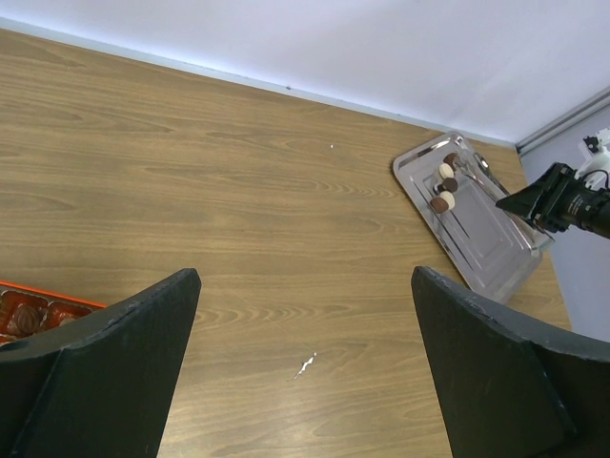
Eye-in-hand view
does the spot at pixel <405, 187> sit closer to the lens than the spot at pixel <274, 37> does -> nope
Give me the depth of the spot at pixel <416, 237>. In m, please. -> 0.698
Please verify whether the lens is less than 0.4 m from the spot at pixel <347, 282>. -> nope
Quick check: how far is the spot at pixel <347, 282> from the spot at pixel <199, 352>? In m, please. -> 0.249
